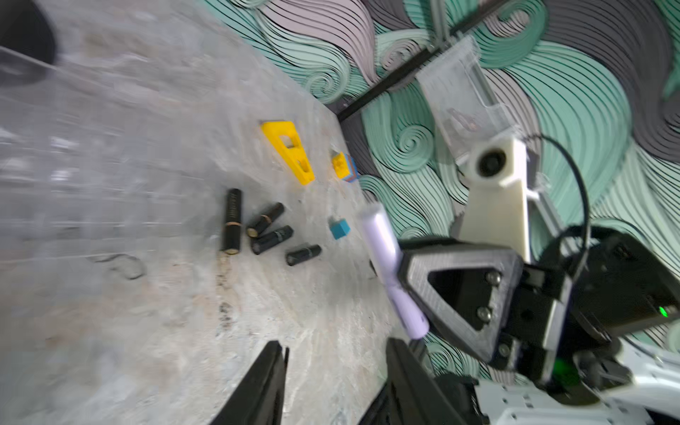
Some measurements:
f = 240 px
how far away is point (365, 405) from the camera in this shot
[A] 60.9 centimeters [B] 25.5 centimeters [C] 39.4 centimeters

C

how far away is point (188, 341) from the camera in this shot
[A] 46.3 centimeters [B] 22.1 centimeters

B

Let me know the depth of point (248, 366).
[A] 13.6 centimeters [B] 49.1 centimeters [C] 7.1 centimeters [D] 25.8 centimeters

D

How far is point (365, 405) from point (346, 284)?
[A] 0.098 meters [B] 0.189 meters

B

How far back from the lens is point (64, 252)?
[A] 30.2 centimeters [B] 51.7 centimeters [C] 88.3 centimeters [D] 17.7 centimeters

D

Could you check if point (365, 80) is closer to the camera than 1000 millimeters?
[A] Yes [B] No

A

